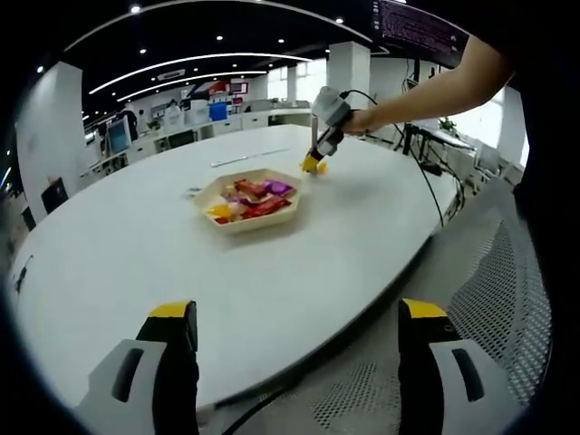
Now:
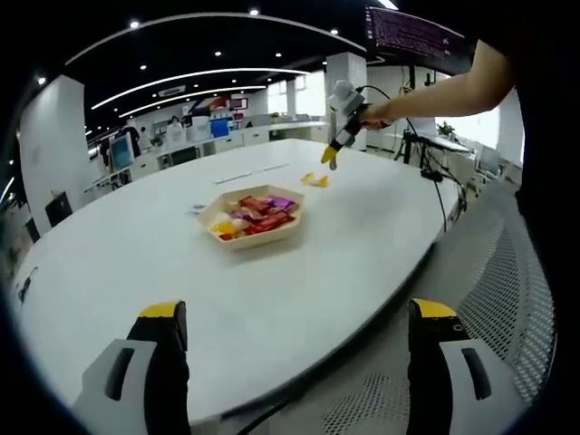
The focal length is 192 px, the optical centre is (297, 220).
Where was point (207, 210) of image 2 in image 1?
[203, 193]
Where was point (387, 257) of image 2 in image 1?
[384, 247]
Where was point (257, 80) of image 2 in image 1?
[258, 65]
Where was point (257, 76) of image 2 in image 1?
[258, 61]
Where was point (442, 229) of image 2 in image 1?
[439, 223]
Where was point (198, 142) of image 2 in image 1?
[196, 126]
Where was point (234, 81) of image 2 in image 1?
[234, 65]
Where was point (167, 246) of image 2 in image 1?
[161, 229]
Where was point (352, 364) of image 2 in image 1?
[347, 354]
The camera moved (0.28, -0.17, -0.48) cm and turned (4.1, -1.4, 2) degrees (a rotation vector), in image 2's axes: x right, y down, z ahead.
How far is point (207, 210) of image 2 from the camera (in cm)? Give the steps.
Match in image 1: (203, 193)
Lens distortion: too large to triangulate
Depth: about 35.8 cm
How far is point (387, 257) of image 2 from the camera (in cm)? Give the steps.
Match in image 1: (384, 247)
Lens distortion: too large to triangulate
Depth: about 26.8 cm
